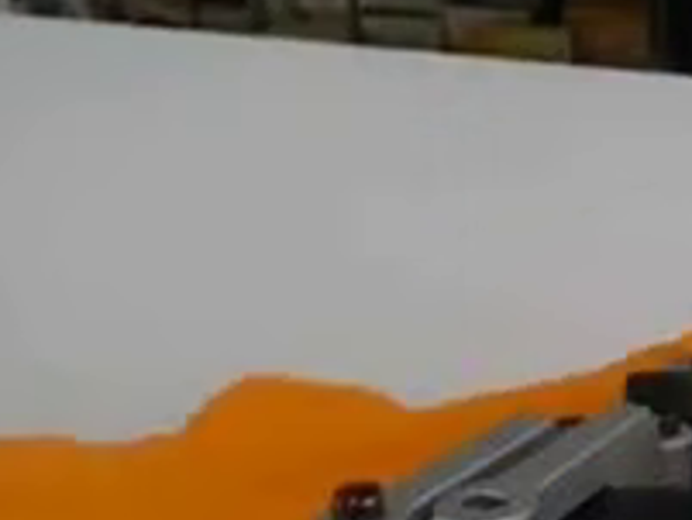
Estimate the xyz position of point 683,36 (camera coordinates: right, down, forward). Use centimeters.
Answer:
(50.2, -33.4, 162.9)

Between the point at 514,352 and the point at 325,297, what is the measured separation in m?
0.066

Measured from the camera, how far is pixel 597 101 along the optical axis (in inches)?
16.63

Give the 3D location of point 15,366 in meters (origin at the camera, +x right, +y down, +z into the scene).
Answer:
(-0.090, 0.029, 0.361)

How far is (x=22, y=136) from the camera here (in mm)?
473

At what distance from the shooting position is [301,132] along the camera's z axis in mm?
440

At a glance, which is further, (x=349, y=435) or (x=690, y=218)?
(x=690, y=218)

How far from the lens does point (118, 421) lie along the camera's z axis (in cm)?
33.3

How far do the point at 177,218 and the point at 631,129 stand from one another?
161mm

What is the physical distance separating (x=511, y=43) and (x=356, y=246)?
1.482 metres

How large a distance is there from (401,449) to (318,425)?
0.079ft

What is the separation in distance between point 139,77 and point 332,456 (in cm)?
24.9

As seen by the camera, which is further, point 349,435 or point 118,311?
point 118,311

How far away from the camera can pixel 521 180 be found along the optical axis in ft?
1.274

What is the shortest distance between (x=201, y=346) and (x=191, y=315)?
0.049 ft

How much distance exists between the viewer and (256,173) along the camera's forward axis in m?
0.423

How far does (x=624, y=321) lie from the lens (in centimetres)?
32.3

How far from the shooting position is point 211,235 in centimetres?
39.6

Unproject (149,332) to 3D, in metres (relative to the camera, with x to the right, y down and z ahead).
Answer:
(-0.055, 0.020, 0.362)

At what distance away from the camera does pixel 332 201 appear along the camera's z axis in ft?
1.311
